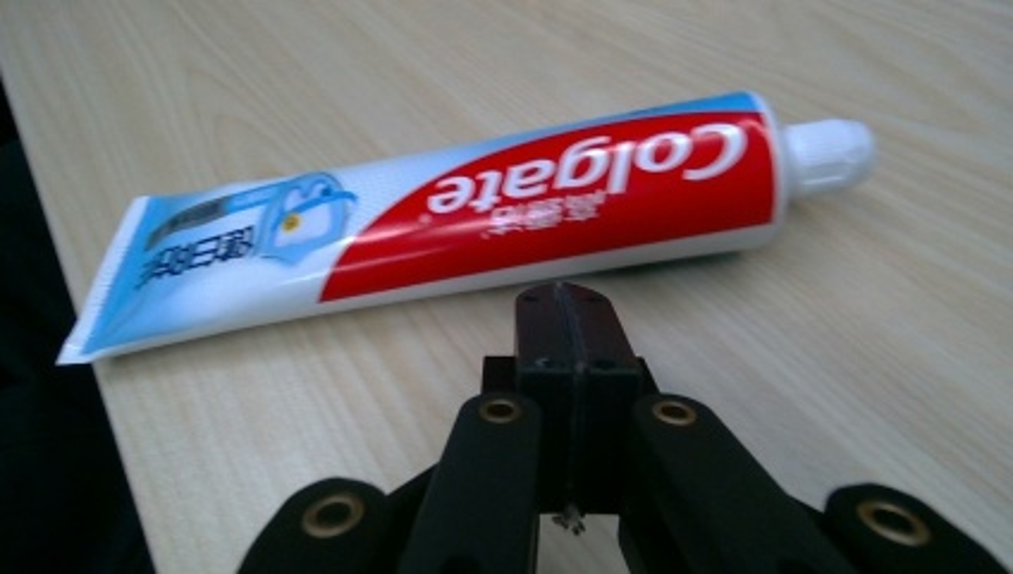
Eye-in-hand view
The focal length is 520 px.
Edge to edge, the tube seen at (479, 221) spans 3.6 cm.
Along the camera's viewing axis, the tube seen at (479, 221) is 12.4 cm out.
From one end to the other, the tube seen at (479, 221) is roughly 21.3 cm.
